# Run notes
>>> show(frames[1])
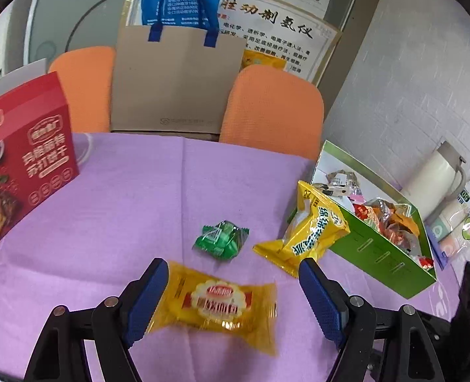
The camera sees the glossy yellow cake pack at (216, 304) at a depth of 13.2cm.
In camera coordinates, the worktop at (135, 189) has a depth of 24.0cm.
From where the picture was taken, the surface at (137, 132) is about 64.0cm away.
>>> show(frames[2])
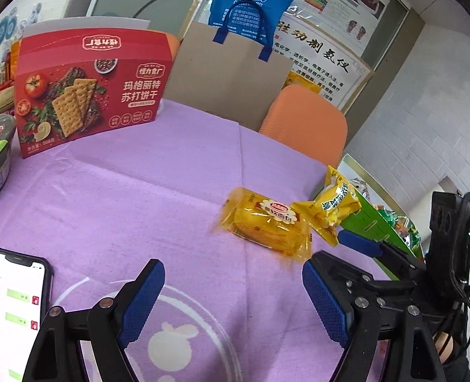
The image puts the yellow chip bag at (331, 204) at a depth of 25.8cm.
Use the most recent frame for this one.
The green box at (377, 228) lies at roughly 27.8cm from the camera.
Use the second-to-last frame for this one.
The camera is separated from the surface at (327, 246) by 21.3cm.
